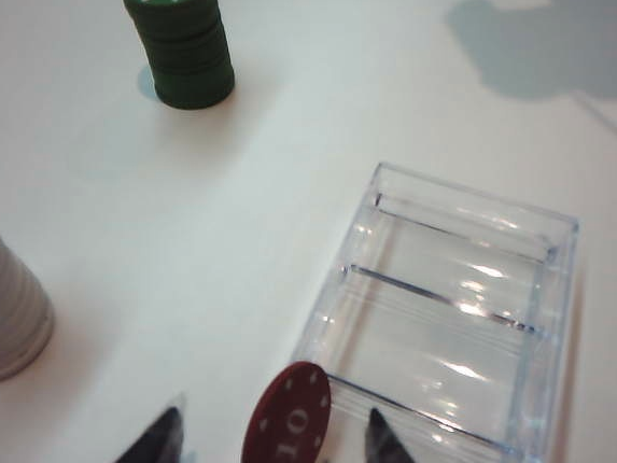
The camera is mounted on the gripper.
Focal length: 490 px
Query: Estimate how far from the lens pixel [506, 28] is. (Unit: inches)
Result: 10.9 in.
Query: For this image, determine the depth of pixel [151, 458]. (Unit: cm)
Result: About 8.0 cm from the camera.
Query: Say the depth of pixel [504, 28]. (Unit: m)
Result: 0.277 m from the camera.
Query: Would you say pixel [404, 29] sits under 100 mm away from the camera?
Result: nope
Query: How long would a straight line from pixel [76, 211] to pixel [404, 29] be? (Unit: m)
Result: It's about 0.198 m.
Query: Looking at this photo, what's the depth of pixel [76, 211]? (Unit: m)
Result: I'd estimate 0.210 m.
